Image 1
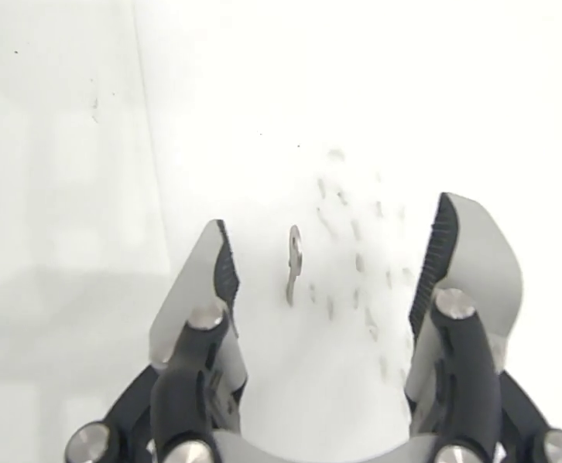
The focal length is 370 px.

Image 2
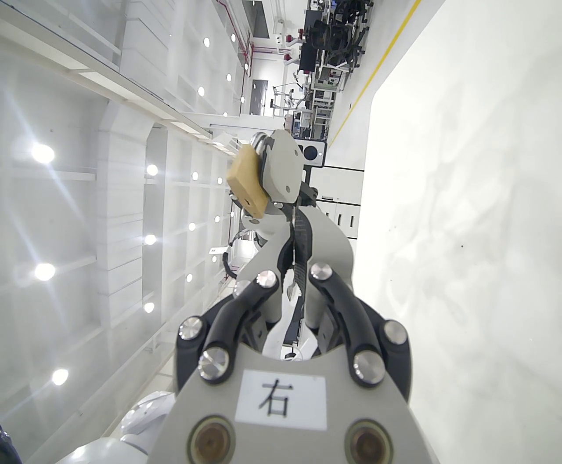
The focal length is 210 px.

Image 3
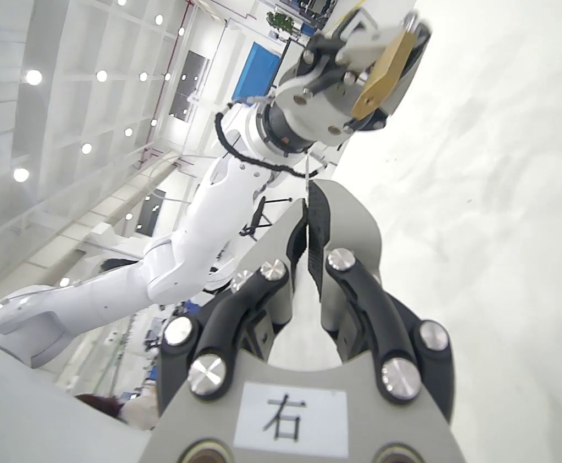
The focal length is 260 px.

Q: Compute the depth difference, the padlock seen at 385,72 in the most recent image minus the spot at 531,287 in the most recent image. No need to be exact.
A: -58 mm
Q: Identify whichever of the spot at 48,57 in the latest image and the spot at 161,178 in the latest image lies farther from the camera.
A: The spot at 161,178 in the latest image
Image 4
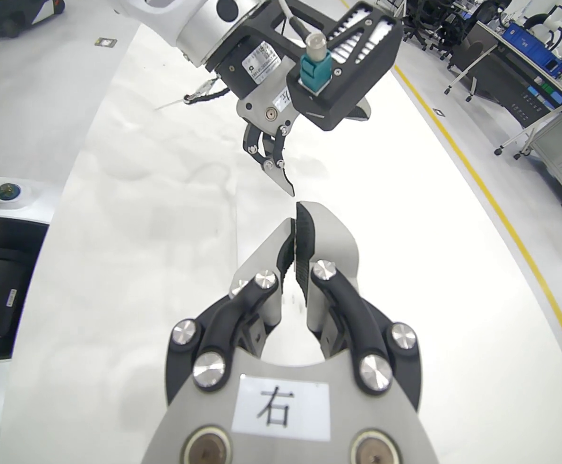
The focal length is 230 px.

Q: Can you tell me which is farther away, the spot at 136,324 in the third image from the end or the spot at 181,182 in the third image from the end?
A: The spot at 181,182 in the third image from the end
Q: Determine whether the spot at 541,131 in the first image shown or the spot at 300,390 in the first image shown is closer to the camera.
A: The spot at 300,390 in the first image shown
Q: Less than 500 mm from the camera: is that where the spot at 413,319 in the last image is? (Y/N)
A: Y
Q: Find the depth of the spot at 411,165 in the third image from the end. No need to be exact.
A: 352 mm
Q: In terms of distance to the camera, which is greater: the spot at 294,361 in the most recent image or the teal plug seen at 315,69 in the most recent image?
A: The spot at 294,361 in the most recent image
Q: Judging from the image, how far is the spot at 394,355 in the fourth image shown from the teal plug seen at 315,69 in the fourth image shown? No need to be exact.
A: 139 mm
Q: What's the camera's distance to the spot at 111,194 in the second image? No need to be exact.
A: 3418 mm
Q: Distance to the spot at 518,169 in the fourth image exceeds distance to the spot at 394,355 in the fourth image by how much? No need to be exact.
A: 1883 mm
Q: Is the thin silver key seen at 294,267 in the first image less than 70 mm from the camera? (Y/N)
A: N
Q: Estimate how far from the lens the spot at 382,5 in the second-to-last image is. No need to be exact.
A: 2618 mm
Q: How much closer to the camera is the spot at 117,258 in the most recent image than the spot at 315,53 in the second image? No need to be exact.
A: 3853 mm
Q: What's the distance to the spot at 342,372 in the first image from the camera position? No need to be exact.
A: 153 mm
